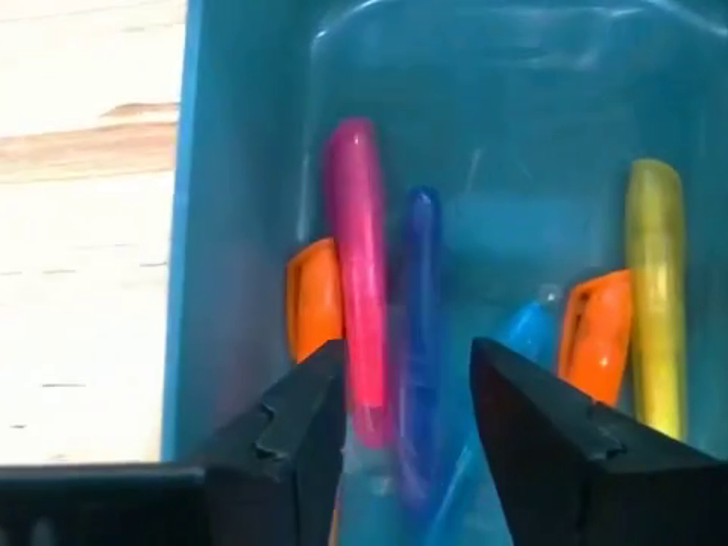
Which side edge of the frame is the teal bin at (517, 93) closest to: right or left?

right

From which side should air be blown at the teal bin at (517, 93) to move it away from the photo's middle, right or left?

left

